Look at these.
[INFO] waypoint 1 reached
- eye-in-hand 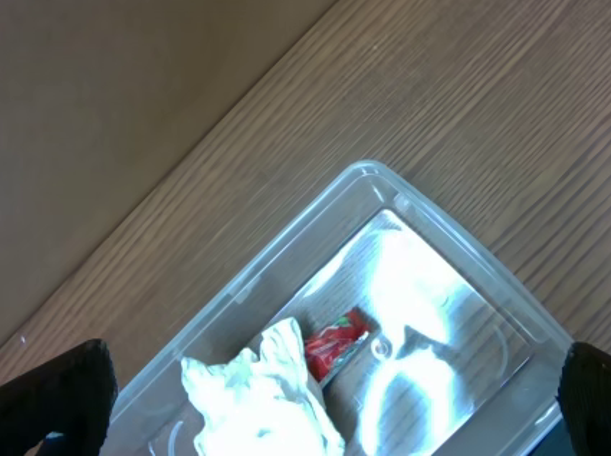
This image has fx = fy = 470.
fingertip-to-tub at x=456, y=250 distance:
28.0 cm
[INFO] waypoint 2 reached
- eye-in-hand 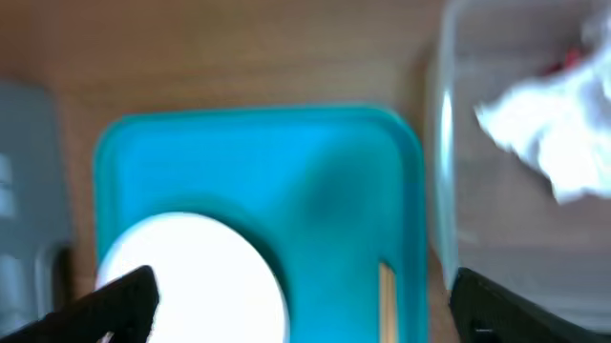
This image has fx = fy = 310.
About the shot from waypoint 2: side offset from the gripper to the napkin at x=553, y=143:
18.5 cm right
